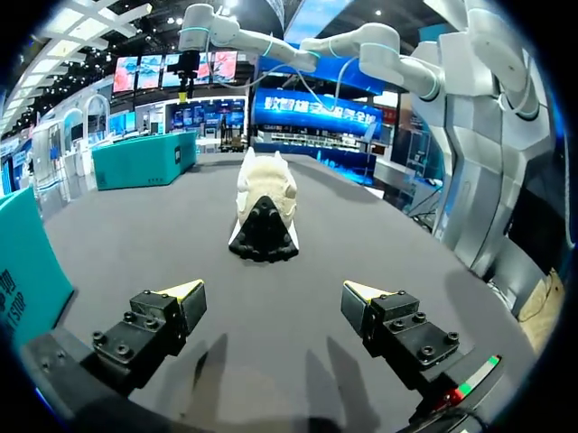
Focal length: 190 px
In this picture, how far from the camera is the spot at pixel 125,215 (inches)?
11.8 inches
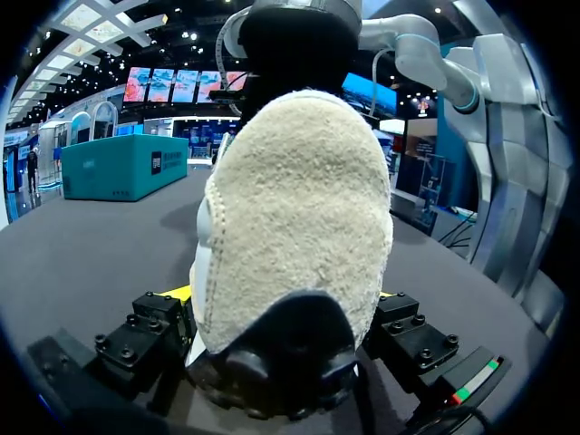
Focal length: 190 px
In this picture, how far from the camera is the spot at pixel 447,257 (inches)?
9.0 inches
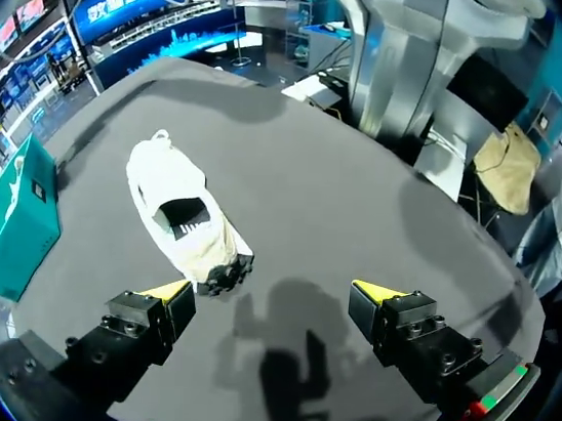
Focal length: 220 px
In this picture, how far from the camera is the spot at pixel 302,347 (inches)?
8.7 inches
